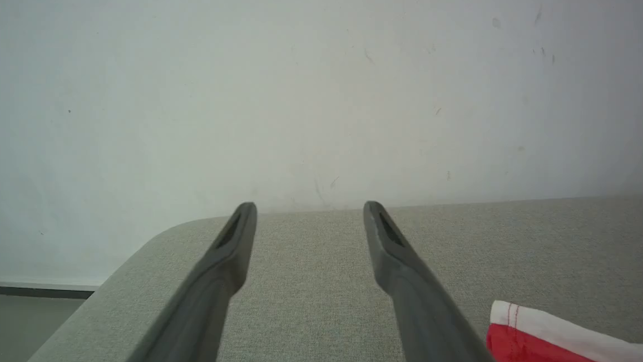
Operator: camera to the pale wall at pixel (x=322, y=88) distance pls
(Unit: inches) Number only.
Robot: 18.9
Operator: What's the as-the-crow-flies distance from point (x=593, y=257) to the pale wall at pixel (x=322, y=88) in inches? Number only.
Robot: 16.7
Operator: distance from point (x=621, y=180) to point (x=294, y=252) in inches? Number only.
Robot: 25.2
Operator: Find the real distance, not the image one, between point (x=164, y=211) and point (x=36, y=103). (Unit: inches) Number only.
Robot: 13.7
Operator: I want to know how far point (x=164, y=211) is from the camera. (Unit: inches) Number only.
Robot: 25.9
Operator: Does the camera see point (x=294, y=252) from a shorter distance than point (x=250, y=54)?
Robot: Yep
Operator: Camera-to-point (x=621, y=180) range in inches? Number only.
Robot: 19.7
